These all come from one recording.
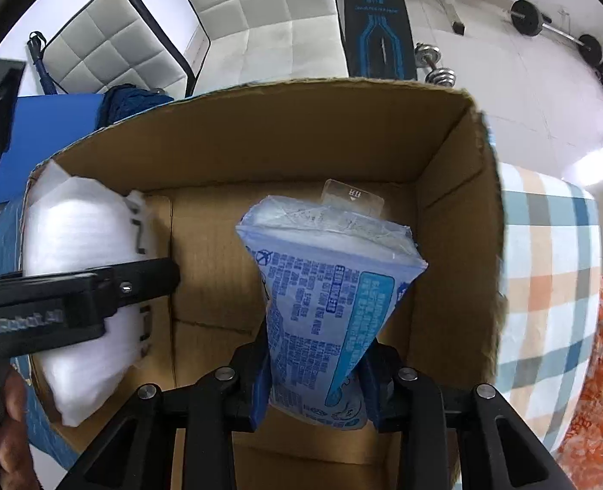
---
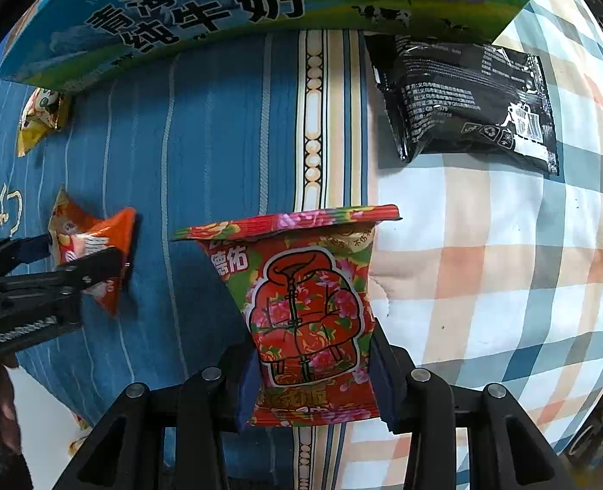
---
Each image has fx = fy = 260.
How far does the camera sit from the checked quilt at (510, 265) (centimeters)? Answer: It's roughly 10.8cm from the lens.
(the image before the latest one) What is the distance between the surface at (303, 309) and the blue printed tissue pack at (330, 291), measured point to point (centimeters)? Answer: Around 1.1cm, point to point.
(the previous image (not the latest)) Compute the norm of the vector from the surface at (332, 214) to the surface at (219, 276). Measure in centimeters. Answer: It comes to 14.8cm.
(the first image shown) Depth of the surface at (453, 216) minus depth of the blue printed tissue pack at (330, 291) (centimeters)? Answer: Just about 3.7cm.
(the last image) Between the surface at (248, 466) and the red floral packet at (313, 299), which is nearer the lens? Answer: The red floral packet at (313, 299) is closer to the camera.
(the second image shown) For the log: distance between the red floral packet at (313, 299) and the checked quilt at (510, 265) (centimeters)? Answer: I get 10.9cm.
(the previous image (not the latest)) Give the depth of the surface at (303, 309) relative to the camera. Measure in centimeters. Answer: Looks like 7.8cm.
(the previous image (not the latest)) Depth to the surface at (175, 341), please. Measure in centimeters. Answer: Approximately 21.3cm.
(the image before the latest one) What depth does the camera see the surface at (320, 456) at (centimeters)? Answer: It's about 17.9cm away.
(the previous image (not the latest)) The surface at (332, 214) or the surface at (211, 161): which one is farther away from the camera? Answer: The surface at (211, 161), by depth.
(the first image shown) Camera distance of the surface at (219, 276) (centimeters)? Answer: The surface at (219, 276) sits about 20.6cm away.
